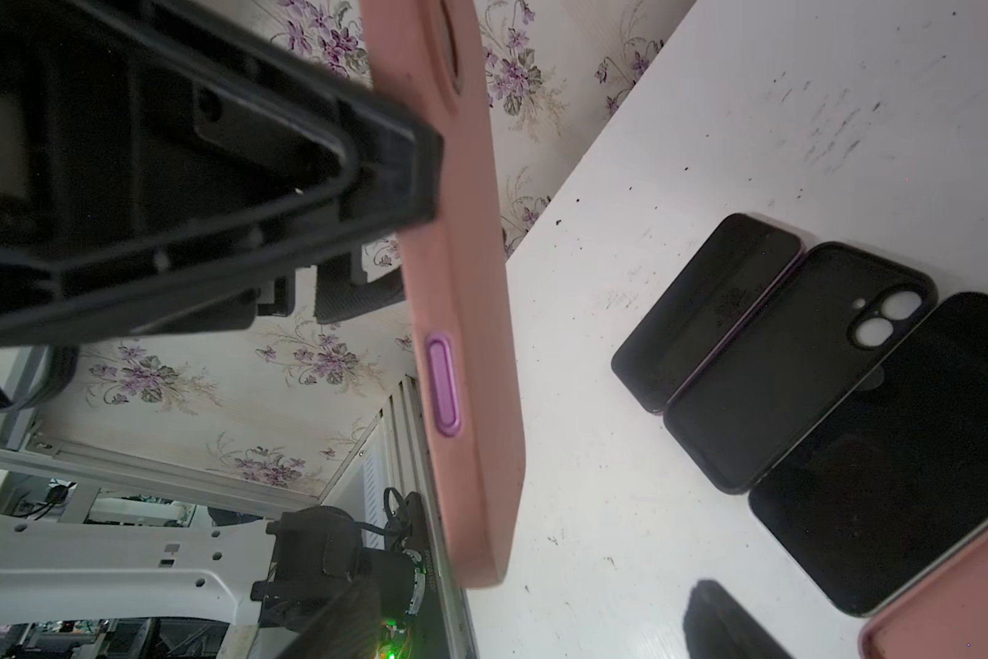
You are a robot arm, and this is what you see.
Q: Versus the bare phone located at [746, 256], is the pink case located at [452, 251] closer or farther in camera depth?
A: closer
Q: Along the camera's depth axis, is the pink case located at [452, 251] farther or closer than the black phone case located at [791, 363]?
A: closer
Q: If only the bare phone can move, must it move right to line up with the gripper? (Y/N)
A: N.
Q: Left or right: which way does the bare phone travel to reach the pink case located at [452, 251] in this shot?
A: left
Q: The black phone case located at [791, 363] is where the pink case located at [452, 251] has to end up. Which way does it move, left or right?
A: right
